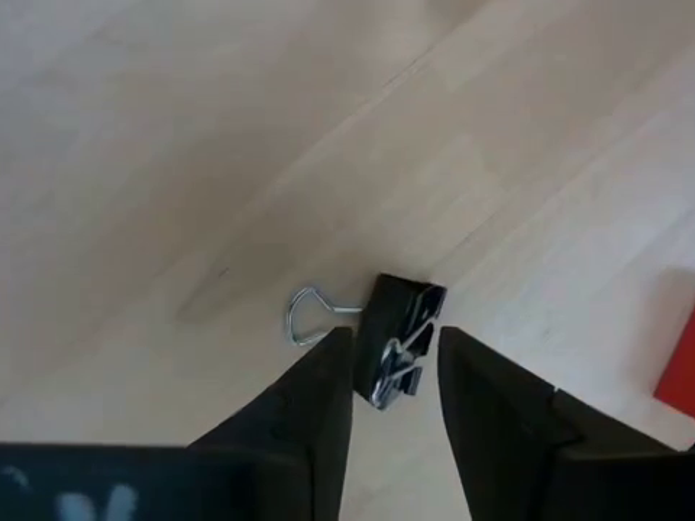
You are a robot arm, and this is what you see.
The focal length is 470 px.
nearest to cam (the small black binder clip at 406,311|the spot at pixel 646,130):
The small black binder clip at 406,311
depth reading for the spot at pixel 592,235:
0.16 m
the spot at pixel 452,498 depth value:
0.16 m
